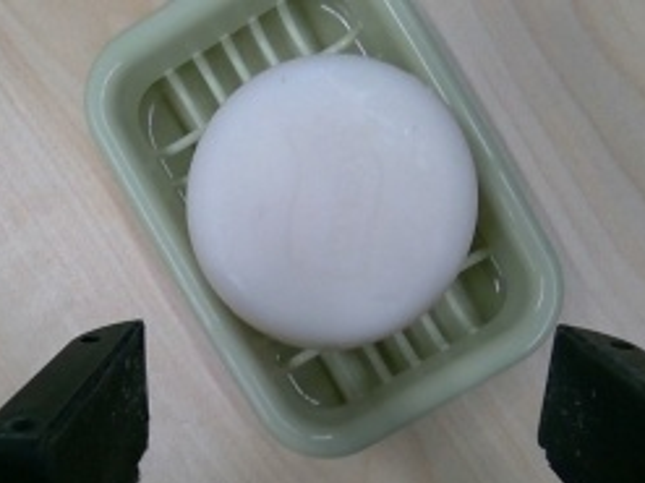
Question: Judging by the image, how wide do you think the soap is, in centimetres? No need to be exact. Tell me briefly.
Answer: Side to side, the width of the soap is about 6 centimetres.

Question: In this picture, how far from the camera is the dish, in centimetres? No need to be exact. Tell me briefly.
Answer: The dish lies at roughly 14 centimetres from the camera.

